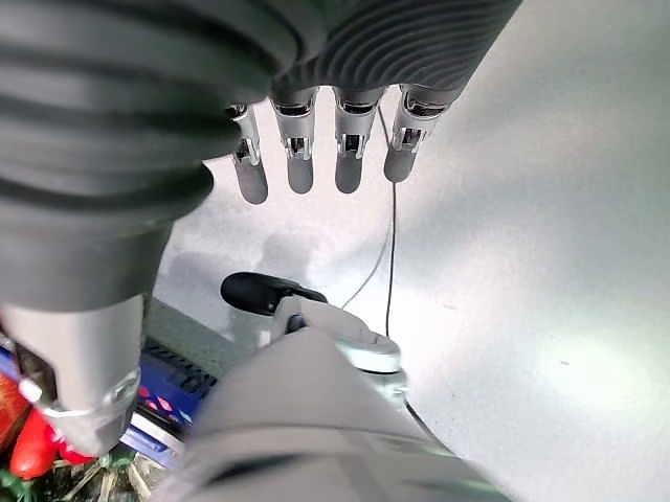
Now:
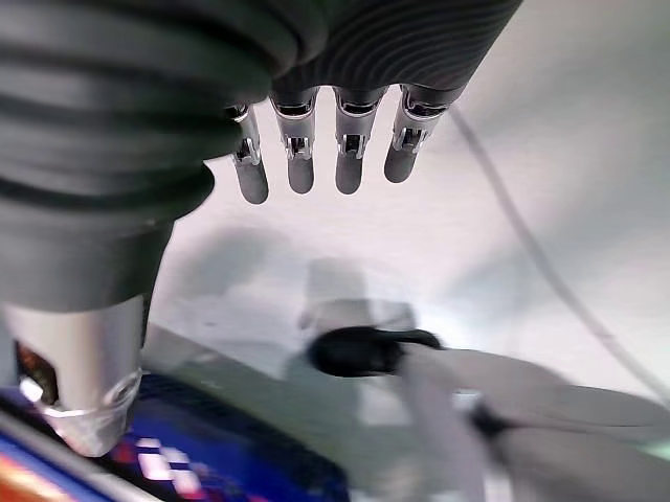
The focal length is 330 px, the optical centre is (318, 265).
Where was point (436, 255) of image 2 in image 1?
[338, 228]
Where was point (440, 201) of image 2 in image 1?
hidden
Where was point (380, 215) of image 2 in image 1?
hidden
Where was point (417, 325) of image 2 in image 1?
[313, 285]
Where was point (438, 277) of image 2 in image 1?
[336, 247]
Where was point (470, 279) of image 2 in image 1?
[361, 252]
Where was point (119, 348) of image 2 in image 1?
on the gripper
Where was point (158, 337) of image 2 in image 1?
hidden
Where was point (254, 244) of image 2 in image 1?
hidden
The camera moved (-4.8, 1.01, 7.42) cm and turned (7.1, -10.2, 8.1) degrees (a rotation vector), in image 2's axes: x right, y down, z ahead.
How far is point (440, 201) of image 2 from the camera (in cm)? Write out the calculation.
Match in image 1: hidden, so can't triangulate
Depth ≈ 54.8 cm
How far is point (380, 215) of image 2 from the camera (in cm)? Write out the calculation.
Match in image 1: hidden, so can't triangulate
Depth ≈ 56.4 cm
